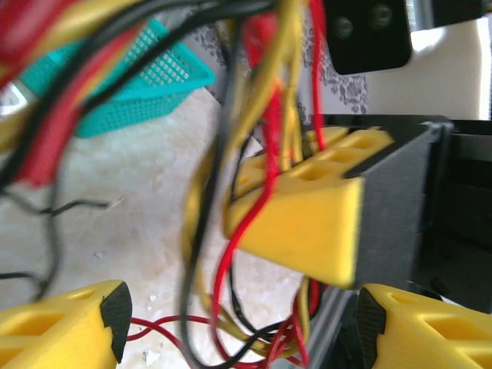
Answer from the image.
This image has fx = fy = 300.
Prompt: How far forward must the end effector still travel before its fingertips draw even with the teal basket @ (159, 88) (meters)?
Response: 0.337

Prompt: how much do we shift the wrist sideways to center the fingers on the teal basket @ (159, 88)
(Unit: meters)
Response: left by 0.109

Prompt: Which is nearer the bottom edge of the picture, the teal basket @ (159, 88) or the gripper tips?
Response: the gripper tips

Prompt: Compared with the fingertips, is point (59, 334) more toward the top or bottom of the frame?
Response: bottom

